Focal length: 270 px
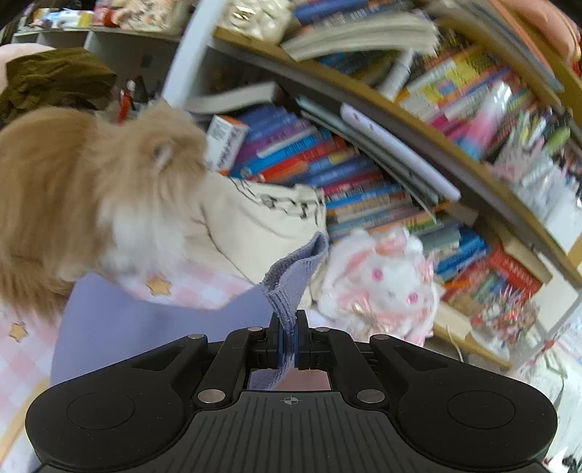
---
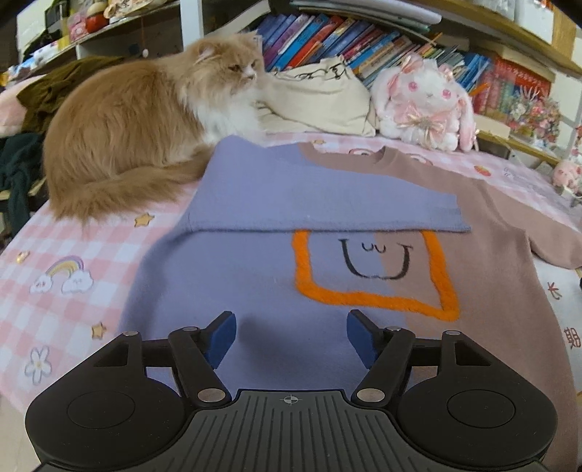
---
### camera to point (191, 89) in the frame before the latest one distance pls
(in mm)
Around 382 mm.

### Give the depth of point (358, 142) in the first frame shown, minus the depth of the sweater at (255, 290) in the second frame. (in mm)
192 mm.

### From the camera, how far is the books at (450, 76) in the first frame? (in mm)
Around 333 mm.

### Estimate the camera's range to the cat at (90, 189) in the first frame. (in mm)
Around 236 mm.

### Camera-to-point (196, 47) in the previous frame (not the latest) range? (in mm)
Around 322 mm.

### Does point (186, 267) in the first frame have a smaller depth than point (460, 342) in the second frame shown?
Nope.

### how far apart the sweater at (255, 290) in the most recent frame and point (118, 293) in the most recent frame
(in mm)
Around 124 mm.

